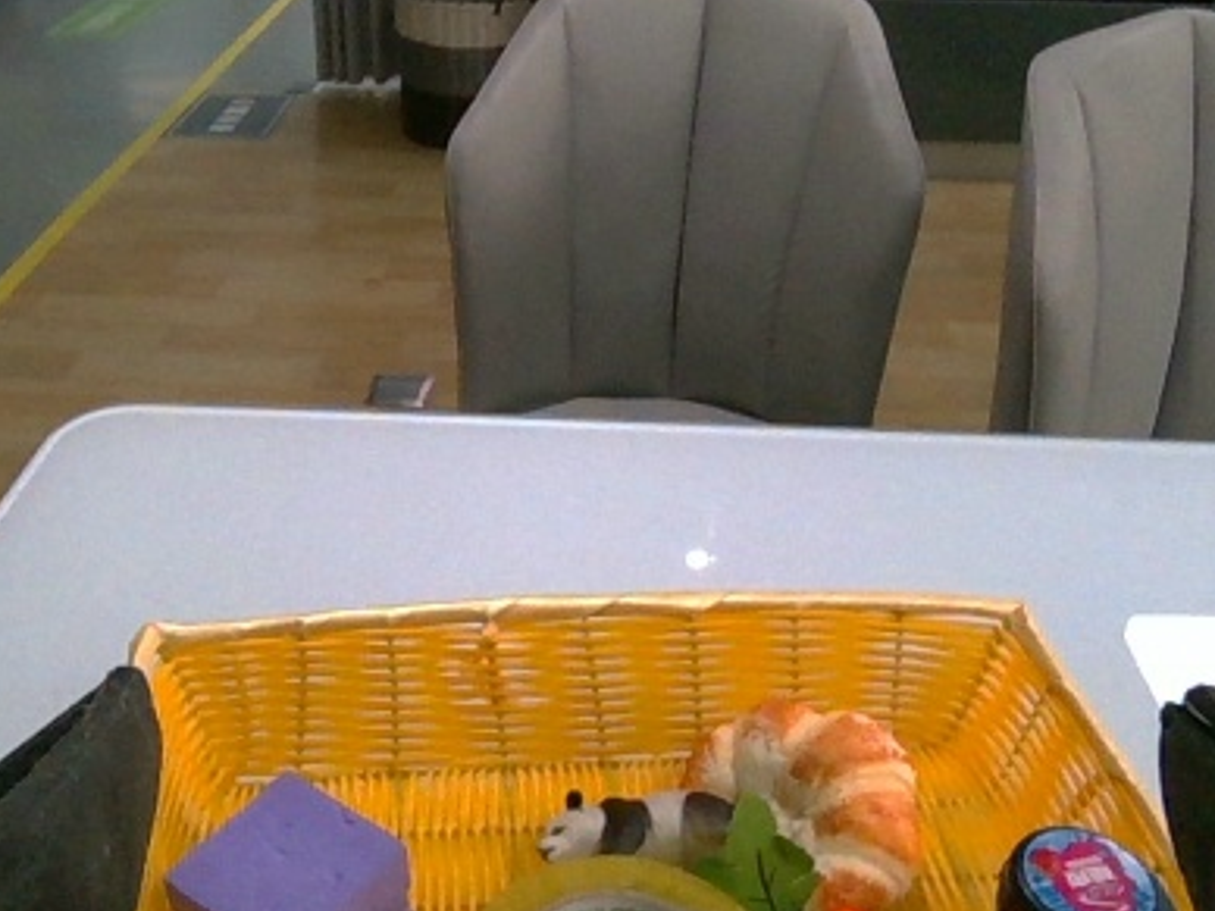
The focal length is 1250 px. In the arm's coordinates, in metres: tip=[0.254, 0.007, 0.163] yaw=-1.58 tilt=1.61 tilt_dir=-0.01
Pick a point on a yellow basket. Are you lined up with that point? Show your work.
Yellow basket: pixel (568, 646)
Spot straight below the gripper: below the picture
Gap right in the picture ≈ 0.013 m
Gap up in the picture ≈ 0.349 m
Picture right, in the arm's axes = (cos(yaw), sin(yaw)) = (cos(-1.58), sin(-1.58)) = (-0.009, -1.000)
Picture up, in the arm's axes = (-sin(yaw), cos(yaw)) = (1.000, -0.009)
Move = gap right · picture right + gap up · picture up = 0.013 · (-0.009, -1.000) + 0.349 · (1.000, -0.009) = (0.349, -0.016) m
New position = tip + move = (0.254, 0.007) + (0.349, -0.016) = (0.603, -0.009) m
Distance to move = √(0.349² + (-0.016)²) = 0.349 m
Lined up (within 0.02 m)? 0.349 ≥ 0.02, so no
